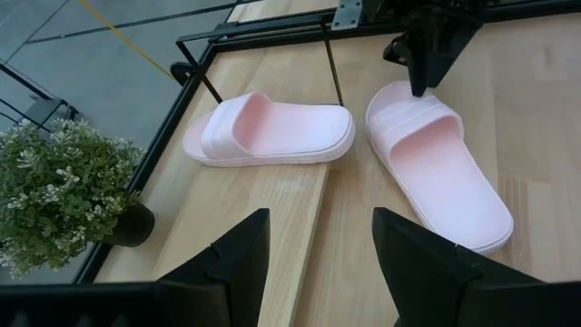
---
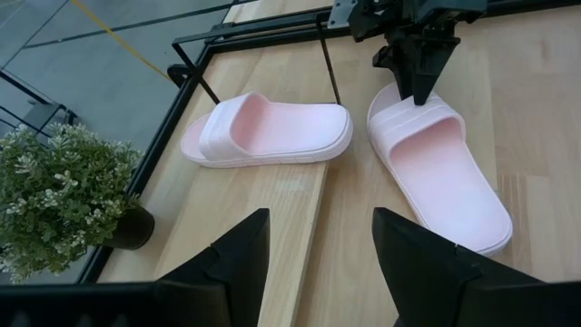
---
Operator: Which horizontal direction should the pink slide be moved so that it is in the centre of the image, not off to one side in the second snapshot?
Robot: Left
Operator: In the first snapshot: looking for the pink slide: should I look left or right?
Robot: Right
